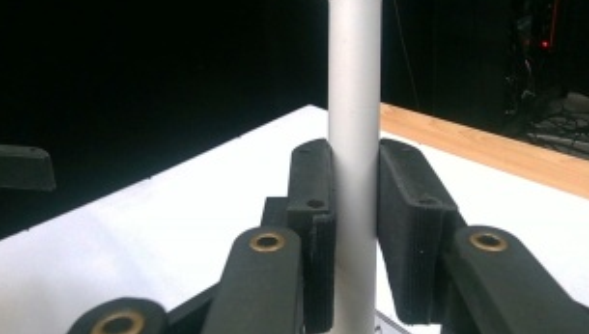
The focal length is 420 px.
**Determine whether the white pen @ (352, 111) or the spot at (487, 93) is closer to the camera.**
the white pen @ (352, 111)

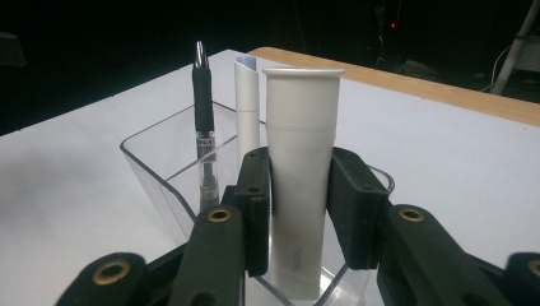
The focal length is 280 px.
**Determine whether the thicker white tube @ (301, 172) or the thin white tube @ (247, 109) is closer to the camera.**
the thicker white tube

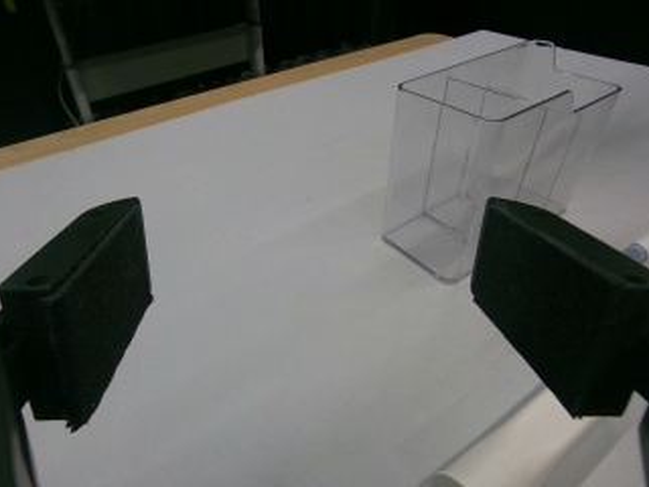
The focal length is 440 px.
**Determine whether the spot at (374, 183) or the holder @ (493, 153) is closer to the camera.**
the holder @ (493, 153)

